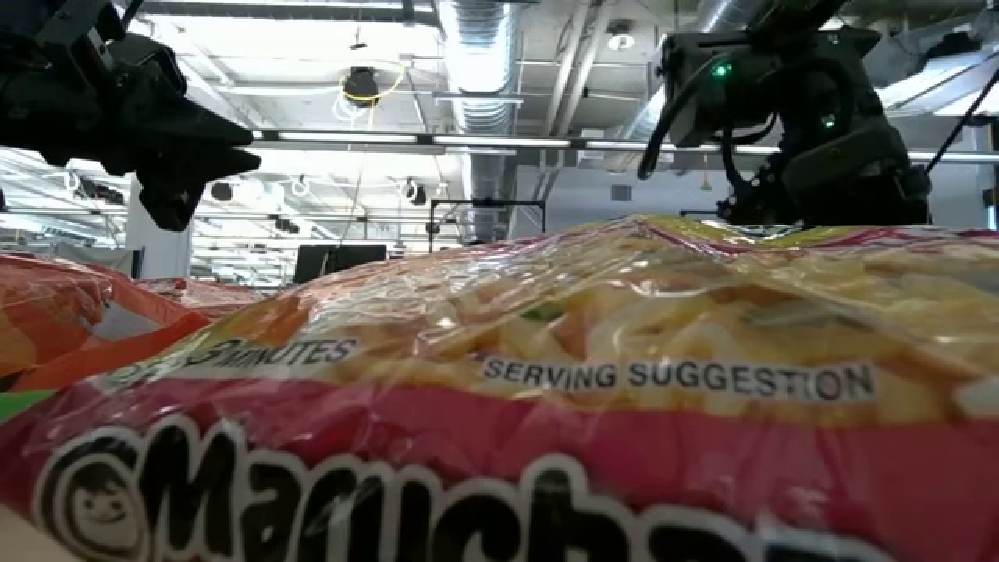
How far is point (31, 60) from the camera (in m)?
0.38
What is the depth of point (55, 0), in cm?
37.9
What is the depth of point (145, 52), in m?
0.39
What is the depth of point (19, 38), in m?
0.36
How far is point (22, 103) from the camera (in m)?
0.35
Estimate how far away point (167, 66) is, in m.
0.41
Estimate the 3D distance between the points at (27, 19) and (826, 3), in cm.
55.9
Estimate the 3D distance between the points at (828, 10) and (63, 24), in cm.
48.2
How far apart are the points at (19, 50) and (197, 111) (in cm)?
13.5
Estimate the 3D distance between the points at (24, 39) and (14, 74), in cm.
2.8
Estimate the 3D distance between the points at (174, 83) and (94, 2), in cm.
11.9
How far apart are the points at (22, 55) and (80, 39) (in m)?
0.13
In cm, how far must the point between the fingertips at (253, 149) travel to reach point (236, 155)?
1.9
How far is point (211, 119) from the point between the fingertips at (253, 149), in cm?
3.4
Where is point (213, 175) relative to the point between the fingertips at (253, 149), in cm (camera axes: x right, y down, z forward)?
-3.4, 1.9, 0.5
